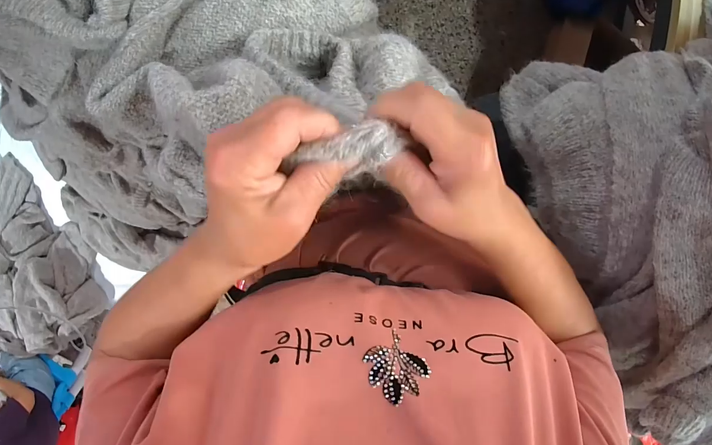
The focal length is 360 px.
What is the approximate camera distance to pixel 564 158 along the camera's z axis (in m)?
0.318

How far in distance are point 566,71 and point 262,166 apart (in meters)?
0.416

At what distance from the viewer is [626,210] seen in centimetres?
26.5

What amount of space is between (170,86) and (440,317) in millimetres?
254

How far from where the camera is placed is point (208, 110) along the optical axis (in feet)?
0.738

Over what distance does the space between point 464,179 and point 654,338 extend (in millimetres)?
295

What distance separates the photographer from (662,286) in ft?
0.733

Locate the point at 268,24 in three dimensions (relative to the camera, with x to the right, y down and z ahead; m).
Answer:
(-0.078, -0.184, 0.293)

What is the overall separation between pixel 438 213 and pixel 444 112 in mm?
57

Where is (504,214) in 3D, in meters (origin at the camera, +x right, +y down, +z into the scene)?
(0.092, -0.005, 0.211)

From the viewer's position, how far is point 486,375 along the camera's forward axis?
19.1 centimetres

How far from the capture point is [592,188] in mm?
294

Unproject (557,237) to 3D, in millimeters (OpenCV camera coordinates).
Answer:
(217, 15, 348)

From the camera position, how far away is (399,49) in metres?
0.292

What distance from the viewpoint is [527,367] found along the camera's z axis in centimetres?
19.7

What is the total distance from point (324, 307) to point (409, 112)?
4.83 inches

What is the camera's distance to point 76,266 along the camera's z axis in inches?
38.90
